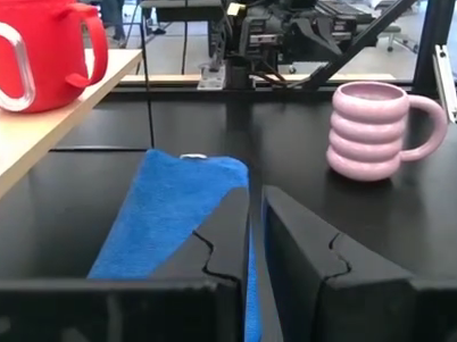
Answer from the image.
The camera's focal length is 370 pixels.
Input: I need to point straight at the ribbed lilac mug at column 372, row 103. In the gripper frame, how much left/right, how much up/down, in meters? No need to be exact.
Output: You'd move 0.16m to the right and 0.05m down.
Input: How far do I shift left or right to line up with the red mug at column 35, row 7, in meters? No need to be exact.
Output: Close to 0.14m to the left.
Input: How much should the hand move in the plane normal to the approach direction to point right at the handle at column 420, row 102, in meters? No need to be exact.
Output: Move the gripper 0.22m to the right and 0.05m down.
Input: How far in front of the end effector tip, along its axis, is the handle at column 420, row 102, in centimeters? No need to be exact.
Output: Approx. 32cm.
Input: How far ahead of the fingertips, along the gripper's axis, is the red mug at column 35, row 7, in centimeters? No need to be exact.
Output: About 17cm.
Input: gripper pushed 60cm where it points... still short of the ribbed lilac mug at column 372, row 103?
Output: no
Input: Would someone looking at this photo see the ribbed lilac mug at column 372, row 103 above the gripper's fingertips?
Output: Yes.
